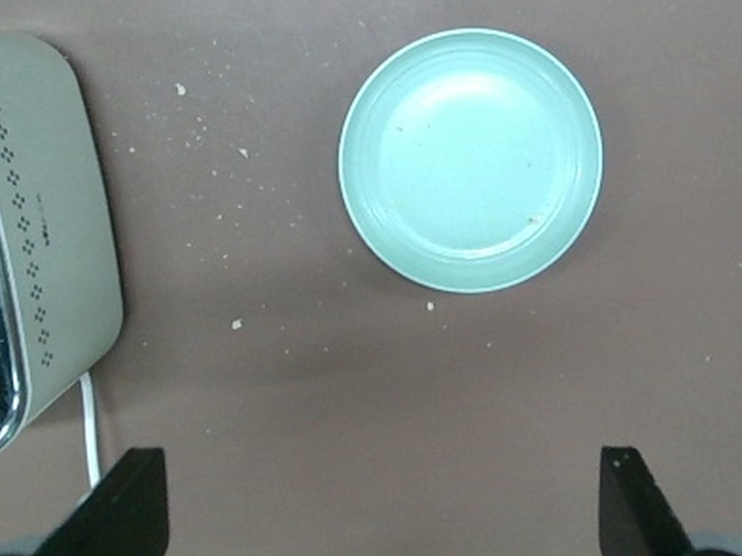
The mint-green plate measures 199 millimetres across.
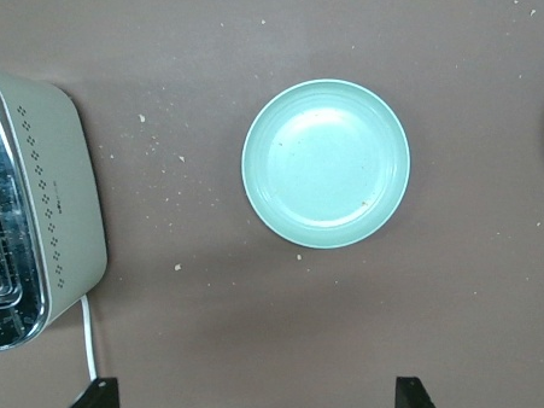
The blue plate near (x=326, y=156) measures 200 millimetres across.
